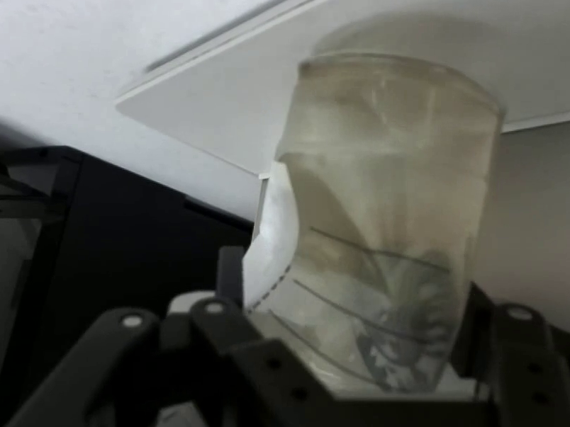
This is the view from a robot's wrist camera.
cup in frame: Yes.
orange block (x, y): No orange block in this image.
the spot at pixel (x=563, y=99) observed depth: 18.5 centimetres.
